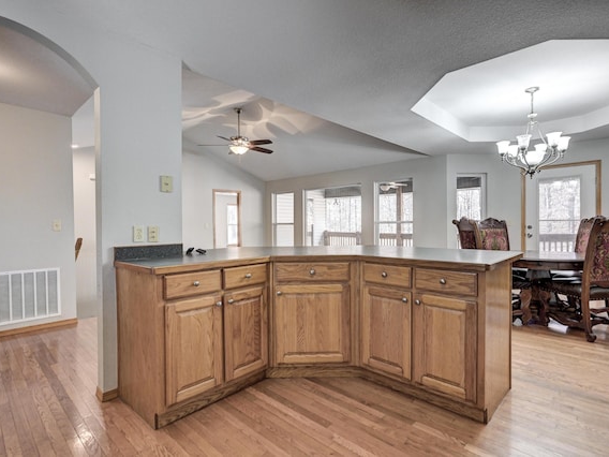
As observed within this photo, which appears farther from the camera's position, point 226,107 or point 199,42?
point 226,107

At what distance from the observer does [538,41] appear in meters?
2.26

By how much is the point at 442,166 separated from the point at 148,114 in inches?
195

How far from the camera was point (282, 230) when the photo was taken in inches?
333

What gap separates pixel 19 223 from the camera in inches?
137

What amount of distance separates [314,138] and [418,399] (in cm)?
479

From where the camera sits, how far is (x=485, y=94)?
386 cm

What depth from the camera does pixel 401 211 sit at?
650cm

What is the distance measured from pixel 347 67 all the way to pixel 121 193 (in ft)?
6.32

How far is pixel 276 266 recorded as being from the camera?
2373 mm

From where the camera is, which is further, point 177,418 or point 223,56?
point 223,56

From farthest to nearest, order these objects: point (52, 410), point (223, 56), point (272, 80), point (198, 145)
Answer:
point (198, 145), point (272, 80), point (223, 56), point (52, 410)

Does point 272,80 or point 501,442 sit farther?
point 272,80

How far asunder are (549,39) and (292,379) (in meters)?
2.88

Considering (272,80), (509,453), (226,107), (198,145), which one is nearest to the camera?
(509,453)

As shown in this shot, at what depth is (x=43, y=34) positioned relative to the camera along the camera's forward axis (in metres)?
1.87

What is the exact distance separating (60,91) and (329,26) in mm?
2645

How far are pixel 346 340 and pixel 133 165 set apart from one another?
1907 millimetres

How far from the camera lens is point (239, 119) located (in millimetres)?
5768

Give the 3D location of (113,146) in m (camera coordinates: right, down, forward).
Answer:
(-1.23, -0.53, 2.12)

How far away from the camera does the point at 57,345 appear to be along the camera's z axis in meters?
3.07

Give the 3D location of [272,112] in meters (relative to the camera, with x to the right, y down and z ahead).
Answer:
(-0.50, -1.83, 5.22)

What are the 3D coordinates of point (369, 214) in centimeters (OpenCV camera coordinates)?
(132, -30, 684)
